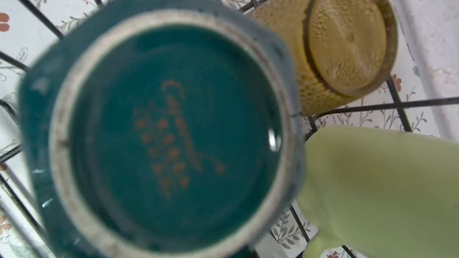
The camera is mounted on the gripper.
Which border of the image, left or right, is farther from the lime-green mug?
Left.
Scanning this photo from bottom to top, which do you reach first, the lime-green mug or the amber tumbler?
The lime-green mug.
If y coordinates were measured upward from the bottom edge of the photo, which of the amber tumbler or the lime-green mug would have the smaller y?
The lime-green mug.
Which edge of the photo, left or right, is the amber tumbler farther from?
Left.
